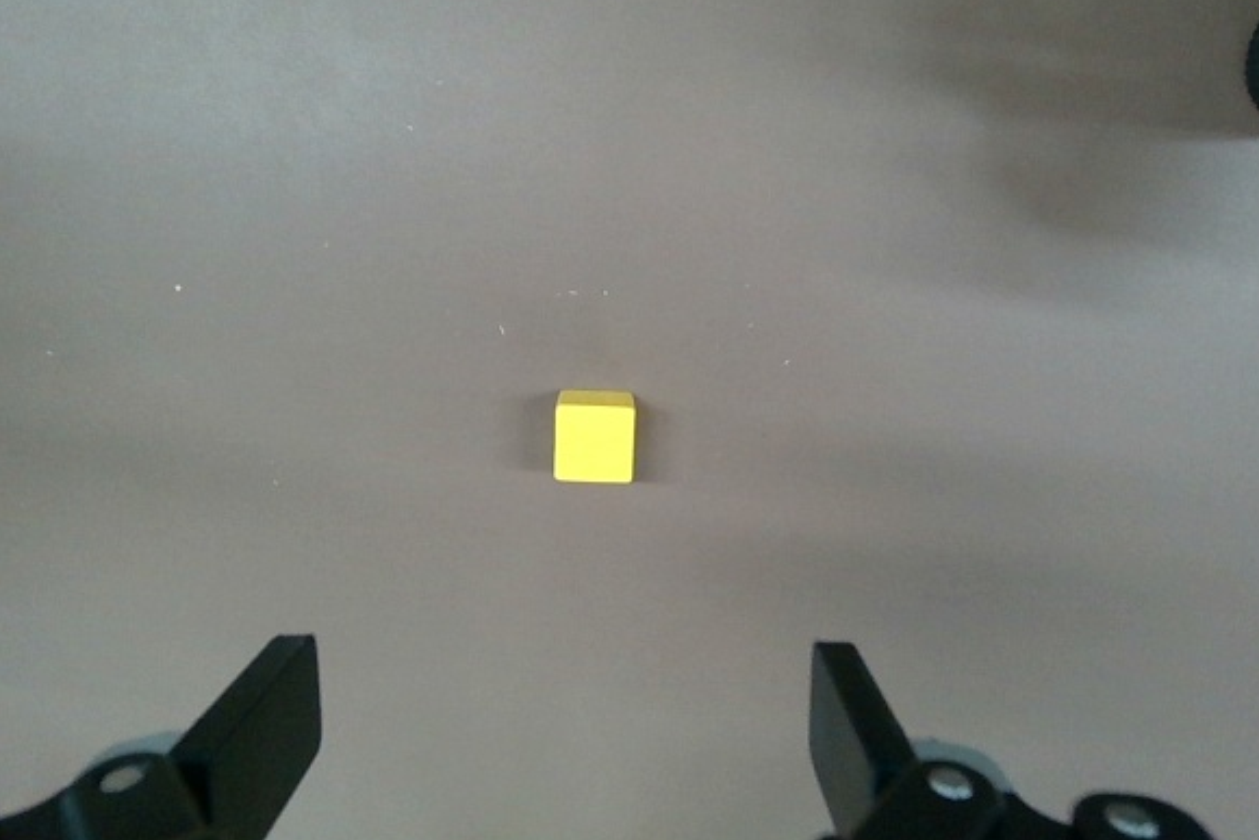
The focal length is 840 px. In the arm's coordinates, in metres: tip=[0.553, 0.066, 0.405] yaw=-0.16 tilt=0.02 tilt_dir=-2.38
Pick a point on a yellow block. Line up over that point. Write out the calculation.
Yellow block: pixel (595, 420)
Going straight down, the gripper lands at: (615, 363)
Error right in the picture ≈ -0.011 m
Error up in the picture ≈ -0.029 m
Picture right, in the arm's axes = (cos(yaw), sin(yaw)) = (cos(-0.16), sin(-0.16)) = (0.987, -0.159)
Picture up, in the arm's axes = (-sin(yaw), cos(yaw)) = (0.159, 0.987)
Move = error right × picture right + error up × picture up = -0.011 × (0.987, -0.159) + (-0.029) × (0.159, 0.987) = (-0.015, -0.027) m
New position = tip + move = (0.553, 0.066) + (-0.015, -0.027) = (0.538, 0.039) m
Length of the move = √((-0.015)² + (-0.027)²) = 0.031 m
Lined up to begin with (within 0.02 m)? 0.031 ≥ 0.02, so no
